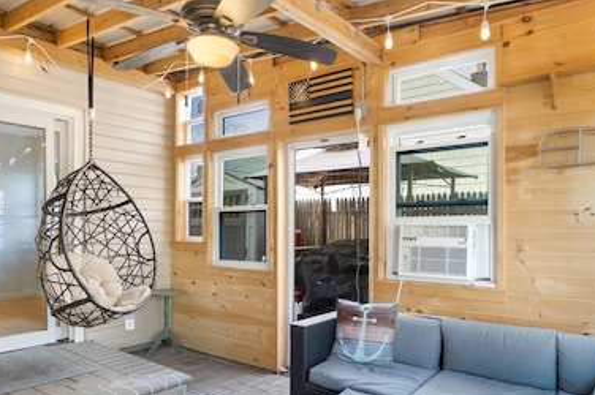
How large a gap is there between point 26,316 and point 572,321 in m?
4.54

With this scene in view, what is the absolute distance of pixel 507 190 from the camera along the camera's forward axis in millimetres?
3112

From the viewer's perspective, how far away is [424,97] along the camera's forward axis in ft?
12.0

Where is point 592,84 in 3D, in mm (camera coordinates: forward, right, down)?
(2846, 1873, -707)

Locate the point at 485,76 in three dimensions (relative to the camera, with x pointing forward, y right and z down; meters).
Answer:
(3.35, 1.39, -0.88)

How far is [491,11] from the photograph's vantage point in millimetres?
3292

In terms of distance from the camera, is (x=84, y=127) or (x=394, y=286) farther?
(x=84, y=127)

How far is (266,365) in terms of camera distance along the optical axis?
4.25 metres

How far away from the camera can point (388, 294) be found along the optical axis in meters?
3.61

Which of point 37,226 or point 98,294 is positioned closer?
point 98,294

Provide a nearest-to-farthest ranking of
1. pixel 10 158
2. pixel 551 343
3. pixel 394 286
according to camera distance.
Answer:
pixel 551 343 < pixel 394 286 < pixel 10 158

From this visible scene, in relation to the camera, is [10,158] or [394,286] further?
[10,158]

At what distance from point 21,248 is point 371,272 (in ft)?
10.5

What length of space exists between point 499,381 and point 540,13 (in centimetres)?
243

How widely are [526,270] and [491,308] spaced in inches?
14.3

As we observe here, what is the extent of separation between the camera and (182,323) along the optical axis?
199 inches

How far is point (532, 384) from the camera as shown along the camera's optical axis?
2.43 meters

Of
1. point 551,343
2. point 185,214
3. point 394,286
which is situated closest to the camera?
point 551,343

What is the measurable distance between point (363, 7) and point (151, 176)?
295 centimetres

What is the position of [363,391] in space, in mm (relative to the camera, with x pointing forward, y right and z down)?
(2460, 377, 1107)

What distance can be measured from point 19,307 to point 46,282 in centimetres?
123

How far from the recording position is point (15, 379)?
3.24 m

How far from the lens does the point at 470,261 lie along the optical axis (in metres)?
3.15
